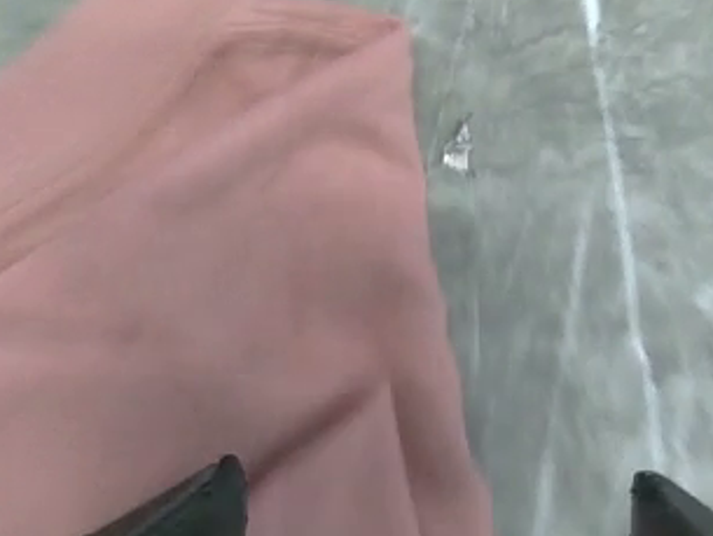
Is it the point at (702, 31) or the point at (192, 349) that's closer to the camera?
the point at (192, 349)
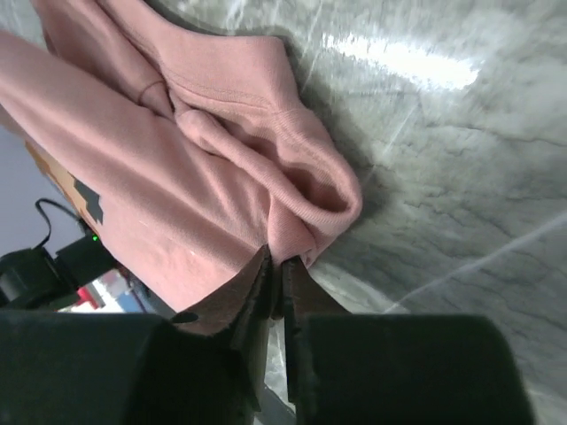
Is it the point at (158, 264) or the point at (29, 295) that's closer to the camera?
the point at (158, 264)
